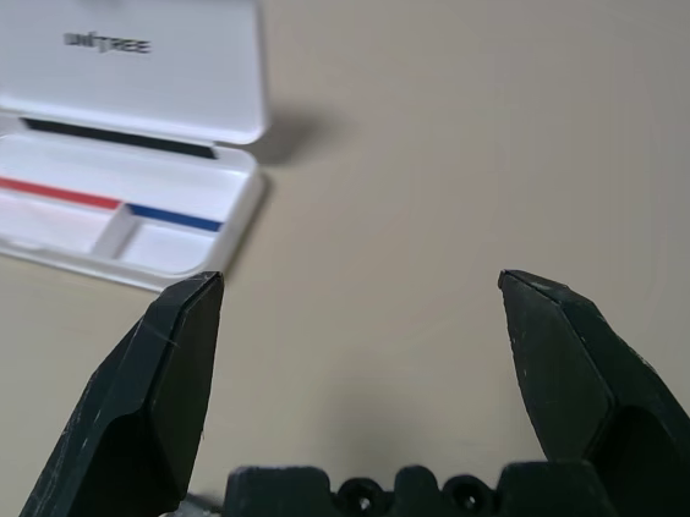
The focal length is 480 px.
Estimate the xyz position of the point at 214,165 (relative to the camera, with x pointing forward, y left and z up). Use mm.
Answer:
(274, 75, 53)

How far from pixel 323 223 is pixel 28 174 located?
185 millimetres

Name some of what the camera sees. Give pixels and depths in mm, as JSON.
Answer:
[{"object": "case", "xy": [124, 77], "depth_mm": 267}]

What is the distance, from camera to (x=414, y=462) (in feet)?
0.583

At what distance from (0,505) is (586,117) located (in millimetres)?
334

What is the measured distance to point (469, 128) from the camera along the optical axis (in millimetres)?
278

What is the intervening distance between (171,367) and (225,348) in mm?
130

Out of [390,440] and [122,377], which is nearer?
[122,377]

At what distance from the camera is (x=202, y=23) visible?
0.236m

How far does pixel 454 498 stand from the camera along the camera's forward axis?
61mm

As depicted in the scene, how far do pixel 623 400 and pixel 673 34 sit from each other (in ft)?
1.097

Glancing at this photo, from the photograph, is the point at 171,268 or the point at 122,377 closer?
the point at 122,377

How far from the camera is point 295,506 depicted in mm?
58

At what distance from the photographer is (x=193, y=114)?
27.0cm

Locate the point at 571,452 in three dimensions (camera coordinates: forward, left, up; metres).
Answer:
(0.088, -0.041, -0.035)

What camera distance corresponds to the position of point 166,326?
0.088m

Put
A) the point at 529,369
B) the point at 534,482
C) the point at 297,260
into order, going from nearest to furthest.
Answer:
the point at 534,482, the point at 529,369, the point at 297,260

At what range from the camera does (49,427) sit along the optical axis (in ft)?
0.622
